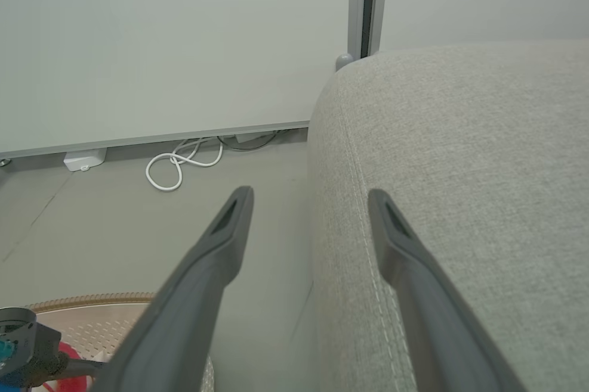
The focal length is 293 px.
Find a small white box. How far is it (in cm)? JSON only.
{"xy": [84, 159], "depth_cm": 77.0}
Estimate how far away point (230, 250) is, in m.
0.080
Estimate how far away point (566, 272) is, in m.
0.127
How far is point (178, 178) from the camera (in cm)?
73.0
